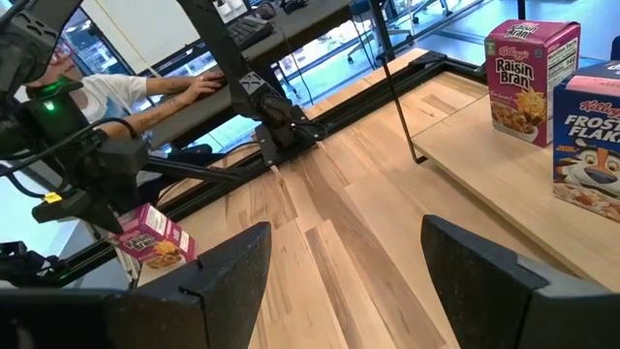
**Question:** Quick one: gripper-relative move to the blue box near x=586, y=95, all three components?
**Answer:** Right: 0.181 metres, then up: 0.031 metres, then forward: 0.130 metres.

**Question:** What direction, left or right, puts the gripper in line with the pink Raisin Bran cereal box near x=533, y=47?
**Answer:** Right.

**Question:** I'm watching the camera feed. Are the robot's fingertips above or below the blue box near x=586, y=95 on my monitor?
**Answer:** Below.

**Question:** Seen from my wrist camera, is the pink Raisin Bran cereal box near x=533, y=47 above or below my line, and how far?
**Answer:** Up: 0.065 metres.

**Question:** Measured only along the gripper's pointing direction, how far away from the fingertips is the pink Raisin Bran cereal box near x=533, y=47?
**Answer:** ~0.226 metres.

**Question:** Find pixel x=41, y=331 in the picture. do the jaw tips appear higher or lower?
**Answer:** Higher.

